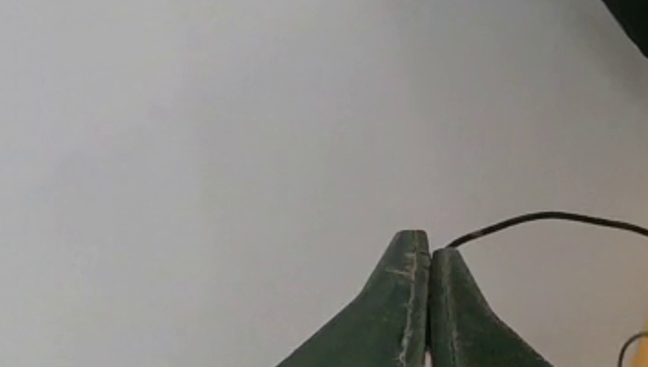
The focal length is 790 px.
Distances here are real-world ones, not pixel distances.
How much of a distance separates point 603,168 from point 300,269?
1.075 ft

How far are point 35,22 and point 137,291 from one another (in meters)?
0.227

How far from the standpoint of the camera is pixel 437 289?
0.114 metres

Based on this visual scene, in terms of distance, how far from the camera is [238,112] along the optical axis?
2.244ft

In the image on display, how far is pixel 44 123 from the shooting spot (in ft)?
2.120

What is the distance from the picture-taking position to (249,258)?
0.699 metres

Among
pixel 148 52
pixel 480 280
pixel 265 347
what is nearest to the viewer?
pixel 148 52

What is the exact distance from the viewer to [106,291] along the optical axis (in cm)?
67.1

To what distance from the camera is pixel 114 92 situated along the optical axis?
65.7 centimetres

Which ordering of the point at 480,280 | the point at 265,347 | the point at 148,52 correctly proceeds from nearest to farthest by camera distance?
the point at 148,52, the point at 265,347, the point at 480,280

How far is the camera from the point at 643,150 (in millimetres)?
794

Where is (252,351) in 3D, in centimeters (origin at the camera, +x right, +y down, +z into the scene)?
(-5.9, 14.6, 70.8)

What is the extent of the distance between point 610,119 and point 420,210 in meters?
0.227

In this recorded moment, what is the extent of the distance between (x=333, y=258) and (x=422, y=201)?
9.9 centimetres

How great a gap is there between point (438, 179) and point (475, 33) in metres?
0.143

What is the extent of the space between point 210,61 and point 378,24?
0.499ft

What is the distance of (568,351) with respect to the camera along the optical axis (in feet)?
2.603

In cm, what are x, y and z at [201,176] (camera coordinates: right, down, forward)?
(-9.9, -0.7, 68.1)

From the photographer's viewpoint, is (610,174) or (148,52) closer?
(148,52)

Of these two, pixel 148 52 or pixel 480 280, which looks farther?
pixel 480 280

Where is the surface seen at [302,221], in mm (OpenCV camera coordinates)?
(-17, 33, 707)

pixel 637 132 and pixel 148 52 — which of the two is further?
pixel 637 132

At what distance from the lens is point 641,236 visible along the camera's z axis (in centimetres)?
80.4
